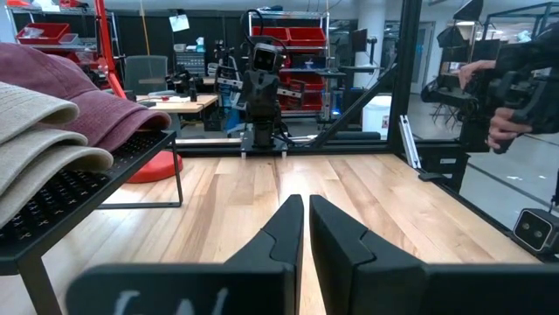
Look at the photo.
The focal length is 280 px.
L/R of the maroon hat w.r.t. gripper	left
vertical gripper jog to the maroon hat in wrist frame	up 1.7 inches
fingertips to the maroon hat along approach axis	10.7 inches
